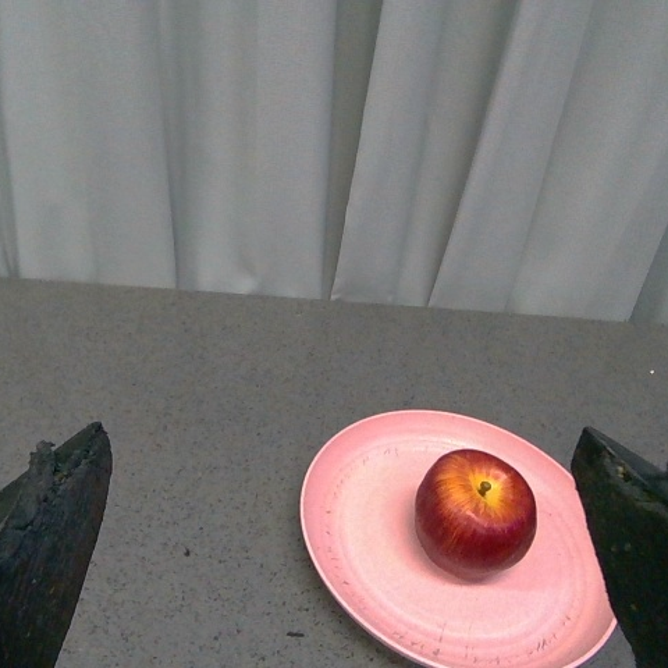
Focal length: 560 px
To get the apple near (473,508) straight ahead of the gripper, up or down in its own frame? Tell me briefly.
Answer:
It's down in the gripper's frame.
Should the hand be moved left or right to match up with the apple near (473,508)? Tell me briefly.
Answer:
Measured against the claw, the apple near (473,508) lies right.
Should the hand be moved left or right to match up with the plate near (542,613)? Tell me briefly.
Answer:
Measured against the claw, the plate near (542,613) lies right.
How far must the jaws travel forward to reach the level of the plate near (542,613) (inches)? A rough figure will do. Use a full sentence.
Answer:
Only counting the approach direction, the plate near (542,613) is forward of the fingertip plane by 6 inches.
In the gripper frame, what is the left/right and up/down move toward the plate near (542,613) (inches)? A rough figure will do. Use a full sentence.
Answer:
Move the gripper 6 inches to the right and 11 inches down.
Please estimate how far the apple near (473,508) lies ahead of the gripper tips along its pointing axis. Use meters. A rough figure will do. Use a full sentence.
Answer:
Along the tool axis, the apple near (473,508) sits beyond the tool tip by 0.18 meters.
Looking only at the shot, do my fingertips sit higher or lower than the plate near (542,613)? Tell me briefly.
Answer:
In the shot, the fingertips appear higher than the plate near (542,613).
